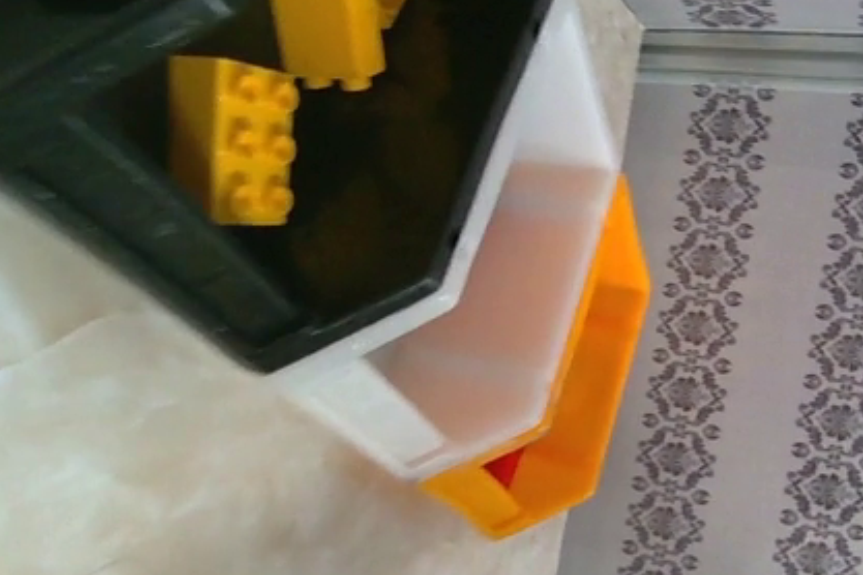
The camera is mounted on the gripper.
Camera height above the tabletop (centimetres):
20.1
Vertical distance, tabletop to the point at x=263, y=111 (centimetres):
2.3
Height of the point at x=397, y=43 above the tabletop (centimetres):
3.1
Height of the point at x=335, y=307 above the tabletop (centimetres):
5.2
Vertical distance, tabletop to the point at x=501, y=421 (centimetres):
6.5
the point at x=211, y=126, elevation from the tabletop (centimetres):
1.9
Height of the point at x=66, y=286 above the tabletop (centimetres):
0.0
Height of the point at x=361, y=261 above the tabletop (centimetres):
5.3
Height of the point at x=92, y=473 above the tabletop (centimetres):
0.0
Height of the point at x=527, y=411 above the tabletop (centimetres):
7.5
